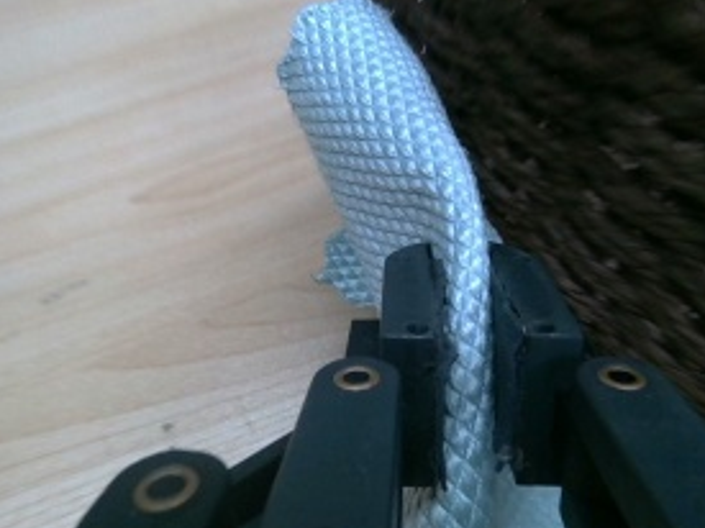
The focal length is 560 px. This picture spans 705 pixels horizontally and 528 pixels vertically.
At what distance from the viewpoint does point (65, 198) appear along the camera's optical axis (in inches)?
7.72

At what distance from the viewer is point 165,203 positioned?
0.635ft

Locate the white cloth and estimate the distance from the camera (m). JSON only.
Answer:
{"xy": [396, 170], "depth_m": 0.100}

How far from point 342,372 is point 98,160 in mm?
167

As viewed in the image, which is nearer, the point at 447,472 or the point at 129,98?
the point at 447,472

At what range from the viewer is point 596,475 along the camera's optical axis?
66 mm

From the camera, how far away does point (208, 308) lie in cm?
17.2

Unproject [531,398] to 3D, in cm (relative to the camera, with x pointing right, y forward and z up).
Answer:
(2.5, 7.5, -1.9)

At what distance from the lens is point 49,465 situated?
0.151 meters

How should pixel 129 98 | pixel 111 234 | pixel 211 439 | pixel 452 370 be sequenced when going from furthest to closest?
pixel 129 98, pixel 111 234, pixel 211 439, pixel 452 370

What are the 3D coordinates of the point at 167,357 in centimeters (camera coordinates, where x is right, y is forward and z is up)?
(-5.2, 16.5, -2.7)

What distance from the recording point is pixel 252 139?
0.207m

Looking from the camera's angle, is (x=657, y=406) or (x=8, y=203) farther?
(x=8, y=203)

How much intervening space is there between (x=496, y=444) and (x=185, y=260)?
127mm

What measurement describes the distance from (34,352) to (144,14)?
156mm

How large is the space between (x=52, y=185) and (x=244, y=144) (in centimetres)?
6.6

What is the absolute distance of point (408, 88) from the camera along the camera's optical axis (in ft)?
0.348

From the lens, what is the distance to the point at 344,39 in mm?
112
